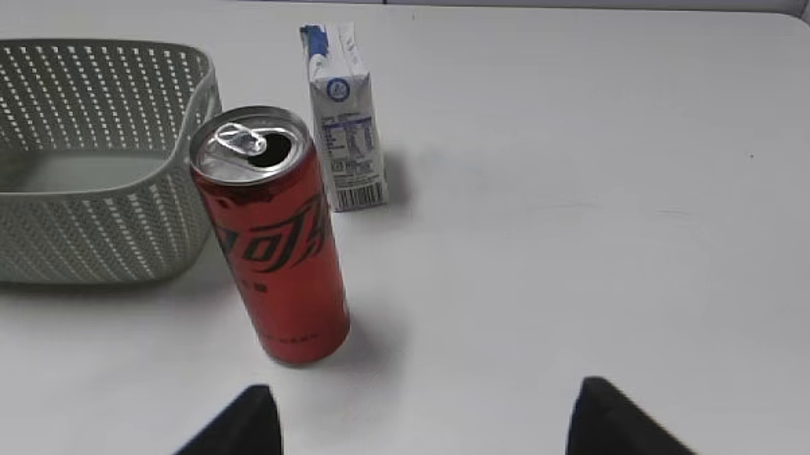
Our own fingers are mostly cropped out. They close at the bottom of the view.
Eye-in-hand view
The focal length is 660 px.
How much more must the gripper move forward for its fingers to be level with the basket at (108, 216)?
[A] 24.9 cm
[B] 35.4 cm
[A]
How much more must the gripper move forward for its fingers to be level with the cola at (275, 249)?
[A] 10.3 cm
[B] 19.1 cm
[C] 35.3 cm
[B]
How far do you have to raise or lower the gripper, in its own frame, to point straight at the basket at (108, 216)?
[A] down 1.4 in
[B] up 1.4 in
[A]
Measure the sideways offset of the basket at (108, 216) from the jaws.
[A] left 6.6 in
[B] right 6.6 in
[A]
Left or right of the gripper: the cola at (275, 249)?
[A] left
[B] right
[A]
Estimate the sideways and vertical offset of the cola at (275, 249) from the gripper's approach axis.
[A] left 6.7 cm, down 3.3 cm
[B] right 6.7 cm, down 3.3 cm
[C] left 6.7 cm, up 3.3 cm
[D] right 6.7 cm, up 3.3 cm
[A]
